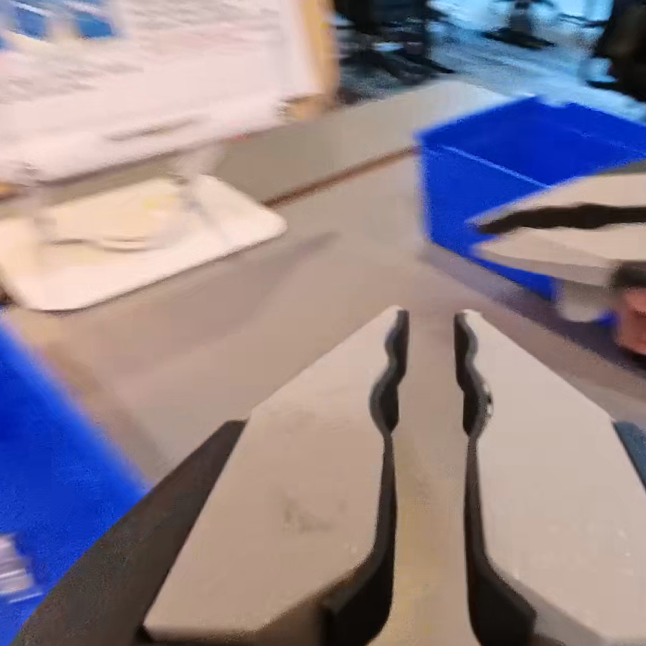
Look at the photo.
<question>Would you say the point at (517, 228) or the point at (434, 167) is farther from the camera?</question>
<answer>My answer is the point at (434, 167).</answer>
<question>How far does the camera sit from the point at (401, 622)?</question>
<answer>The camera is 269 mm from the point at (401, 622).</answer>
<question>For this image, is the camera closer to the point at (308, 576) or not, when compared with the point at (17, 201)? True or false?</question>
<answer>True</answer>
<question>Find the distance between the point at (526, 318) and the camera.</question>
<answer>About 456 mm from the camera.</answer>
<question>What's the depth of the point at (644, 24) in this frame?</question>
<answer>About 1985 mm.</answer>
<question>how far is the point at (17, 201) from the point at (401, 622) in real life</question>
<answer>Best guess: 556 mm.</answer>
